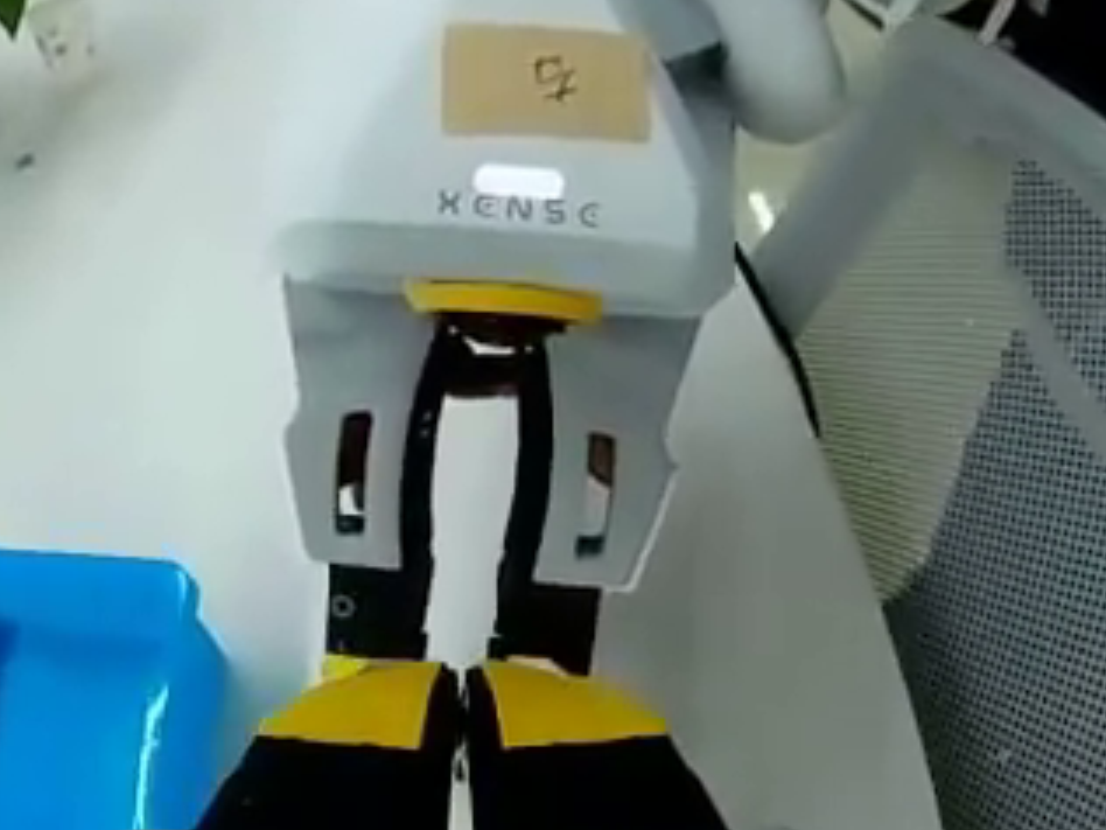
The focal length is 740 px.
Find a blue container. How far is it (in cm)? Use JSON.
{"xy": [33, 712], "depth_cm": 20.4}
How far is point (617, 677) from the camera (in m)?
0.216
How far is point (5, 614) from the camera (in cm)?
22.1
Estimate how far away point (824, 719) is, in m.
0.195
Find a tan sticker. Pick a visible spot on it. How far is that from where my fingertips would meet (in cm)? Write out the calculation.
Where the fingertips would meet: at (474, 672), depth ≈ 11.6 cm
Tan sticker: at (547, 82), depth ≈ 8.4 cm
Forward = object depth - fingertip depth = 8.4 - 11.6 = -3.2 cm
Right of the fingertips ≈ 0.8 cm
Down from the fingertips ≈ -8.7 cm
Total distance = sqrt(forward^2 + right^2 + down^2) = sqrt((-3.2)^2 + 0.8^2 + (-8.7)^2) = 9.3 cm
